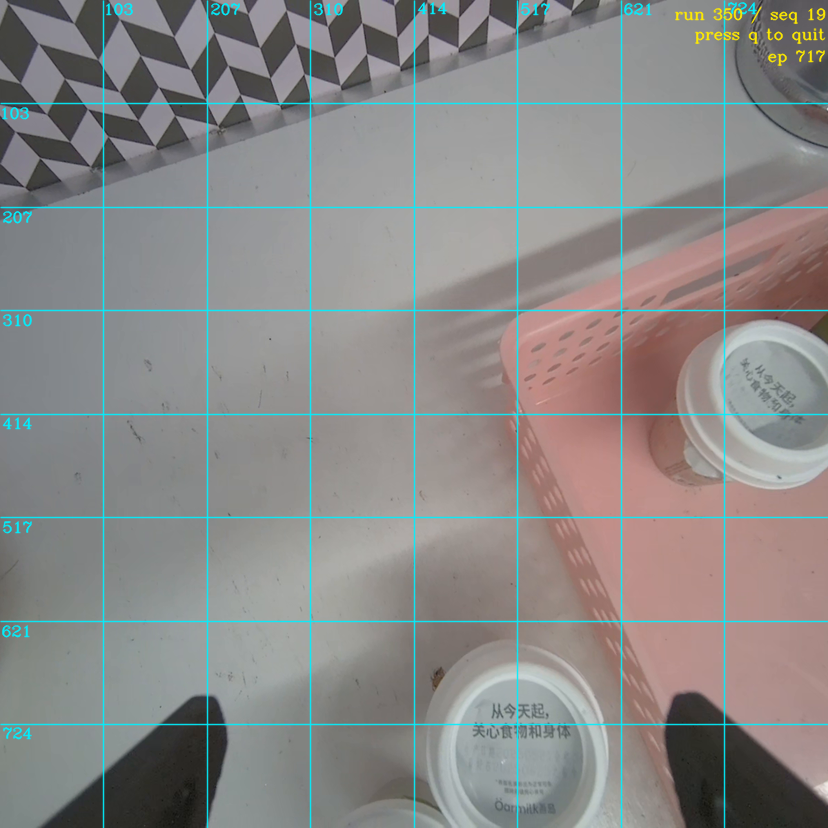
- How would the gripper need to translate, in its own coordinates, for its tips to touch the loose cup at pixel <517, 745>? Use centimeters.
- 4.0 centimetres right, 9.3 centimetres down and 4.7 centimetres forward
